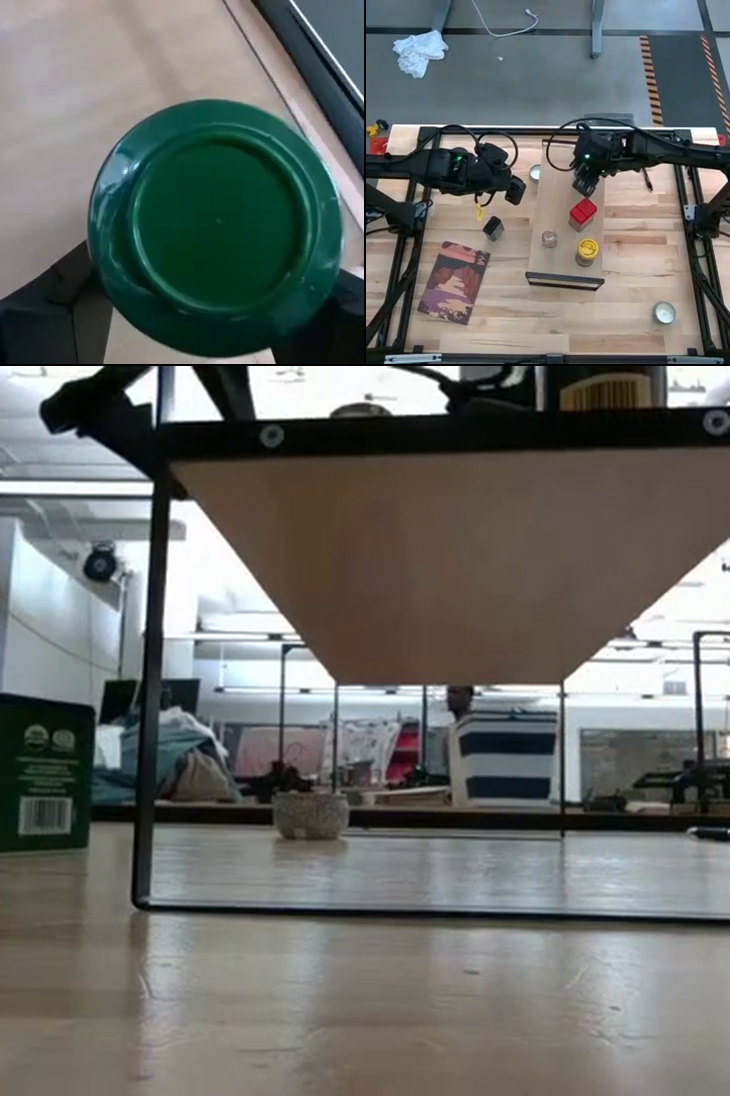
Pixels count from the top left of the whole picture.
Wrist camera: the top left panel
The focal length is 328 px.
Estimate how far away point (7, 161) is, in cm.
15.9
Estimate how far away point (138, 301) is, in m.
0.062
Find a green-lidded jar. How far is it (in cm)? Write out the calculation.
Location: (214, 227)
Endpoints: (87, 228), (343, 228)
Size in the image = 343 − 87 = 256 px
True size ≈ 4.9 cm
Distance = focal length × true size ÷ size in the image = 328 × 4.9 ÷ 256 = 6.3 cm
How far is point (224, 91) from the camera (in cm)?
17.6
